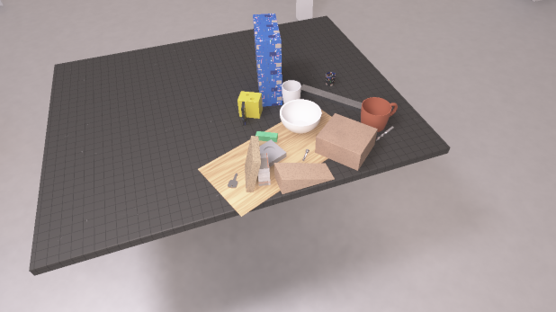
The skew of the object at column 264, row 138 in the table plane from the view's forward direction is 79°.
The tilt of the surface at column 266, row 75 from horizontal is 90°.
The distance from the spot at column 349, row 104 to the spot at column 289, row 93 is 20.6 cm.
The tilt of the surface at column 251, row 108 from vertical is 0°.
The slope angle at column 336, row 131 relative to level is 0°.
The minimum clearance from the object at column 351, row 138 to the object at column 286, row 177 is 2.0 cm.
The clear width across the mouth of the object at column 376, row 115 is 8.4 cm.
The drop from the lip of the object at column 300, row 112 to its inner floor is 5.5 cm.
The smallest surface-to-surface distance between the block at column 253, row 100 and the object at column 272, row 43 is 1.1 cm.
